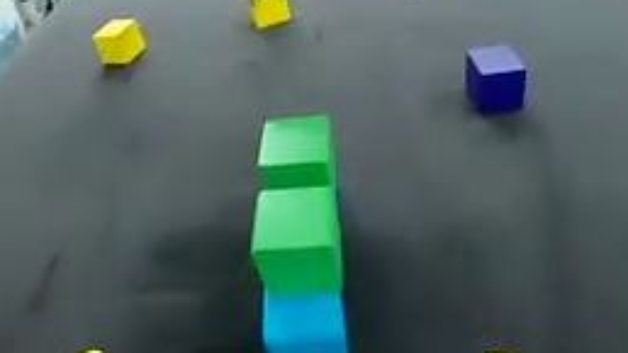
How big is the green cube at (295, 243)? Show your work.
True span ≈ 4.1 cm
Endpoints: (292, 187), (299, 292)
Apparent span = sqrt((299 - 292)^2 + (292 - 187)^2) = 105 px
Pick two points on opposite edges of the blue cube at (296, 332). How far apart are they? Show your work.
True span ≈ 3.1 cm
Endpoints: (264, 332), (344, 332)
Apparent span = 344 - 264 = 80 px
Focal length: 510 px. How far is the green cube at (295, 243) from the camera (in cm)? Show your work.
Depth = focal length * true span / apparent span = 510 * 4.1 / 105 = 19.9 cm
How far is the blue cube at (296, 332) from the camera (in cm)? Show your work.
Depth = focal length * true span / apparent span = 510 * 3.1 / 80 = 19.8 cm
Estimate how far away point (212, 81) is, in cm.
38.6
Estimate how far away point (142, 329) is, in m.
0.23
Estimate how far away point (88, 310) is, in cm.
24.8
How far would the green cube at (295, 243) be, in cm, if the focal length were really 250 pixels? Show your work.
Depth = focal length * true span / apparent span = 250 * 4.1 / 105 = 9.8 cm
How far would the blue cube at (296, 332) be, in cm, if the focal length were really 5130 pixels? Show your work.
Depth = focal length * true span / apparent span = 5130 * 3.1 / 80 = 198.8 cm
